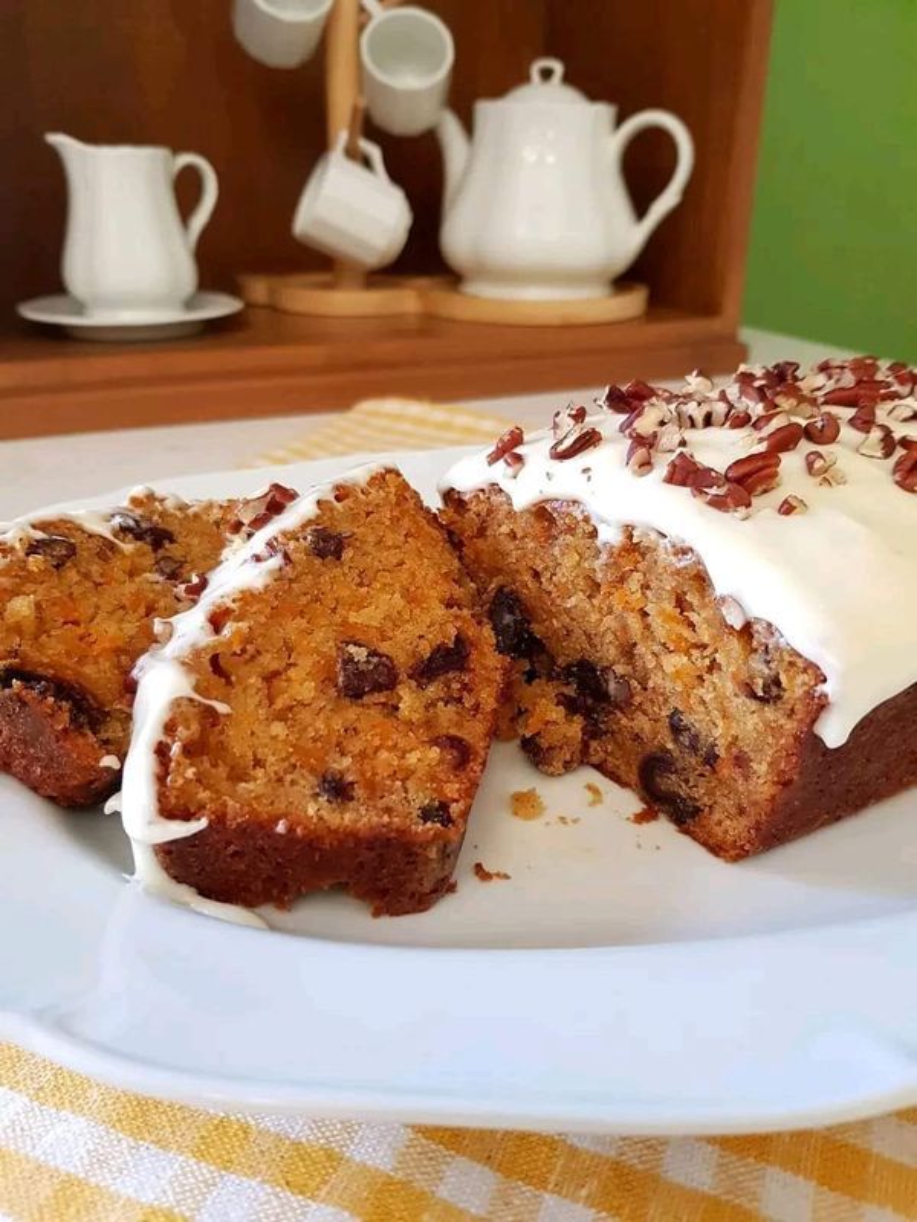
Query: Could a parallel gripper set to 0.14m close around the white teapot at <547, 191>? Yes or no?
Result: No
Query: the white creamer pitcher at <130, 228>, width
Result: 0.10m
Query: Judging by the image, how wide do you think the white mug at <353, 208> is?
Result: 0.09m
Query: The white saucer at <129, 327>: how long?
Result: 0.16m
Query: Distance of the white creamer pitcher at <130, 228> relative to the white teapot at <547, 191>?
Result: 0.31m
